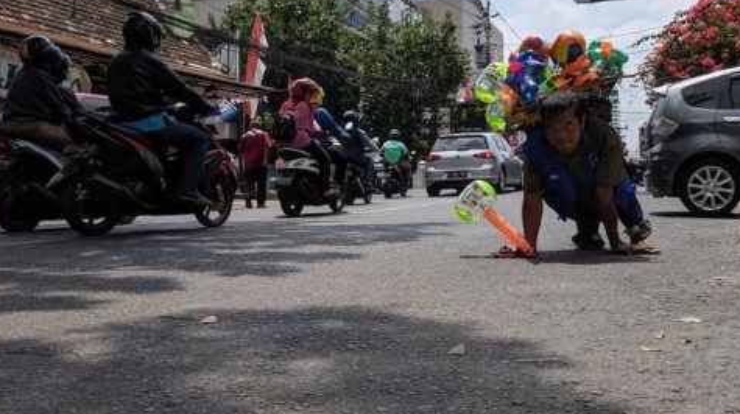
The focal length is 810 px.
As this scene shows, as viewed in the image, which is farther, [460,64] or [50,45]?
[460,64]

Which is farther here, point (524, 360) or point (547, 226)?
point (547, 226)

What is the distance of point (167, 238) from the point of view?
23.6 ft

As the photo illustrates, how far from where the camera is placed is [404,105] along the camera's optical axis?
37.7 m

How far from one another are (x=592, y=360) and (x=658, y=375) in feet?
0.88

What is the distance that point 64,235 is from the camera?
748cm

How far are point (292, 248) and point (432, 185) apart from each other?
1298cm

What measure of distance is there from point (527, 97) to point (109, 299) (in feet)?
9.81

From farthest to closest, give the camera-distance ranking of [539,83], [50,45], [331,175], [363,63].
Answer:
1. [363,63]
2. [331,175]
3. [50,45]
4. [539,83]

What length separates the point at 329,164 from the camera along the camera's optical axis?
34.7 feet

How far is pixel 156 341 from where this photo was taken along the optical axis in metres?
3.22

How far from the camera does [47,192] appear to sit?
23.7 ft

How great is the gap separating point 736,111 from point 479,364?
7.19 meters

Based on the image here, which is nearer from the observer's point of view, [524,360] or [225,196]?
[524,360]

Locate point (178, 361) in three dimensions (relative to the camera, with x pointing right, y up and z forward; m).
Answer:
(-0.67, -0.55, 2.91)

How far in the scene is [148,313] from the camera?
377 cm

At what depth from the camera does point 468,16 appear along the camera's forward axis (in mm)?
76314

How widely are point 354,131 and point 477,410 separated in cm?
1109

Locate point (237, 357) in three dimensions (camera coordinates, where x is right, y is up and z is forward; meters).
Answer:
(-0.48, -0.54, 2.95)

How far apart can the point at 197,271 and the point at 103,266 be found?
695 mm

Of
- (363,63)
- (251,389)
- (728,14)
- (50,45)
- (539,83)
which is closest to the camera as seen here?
(251,389)

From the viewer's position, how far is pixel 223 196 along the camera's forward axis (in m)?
8.56

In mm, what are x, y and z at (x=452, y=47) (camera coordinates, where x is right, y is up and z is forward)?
(3987, 7708, 38520)
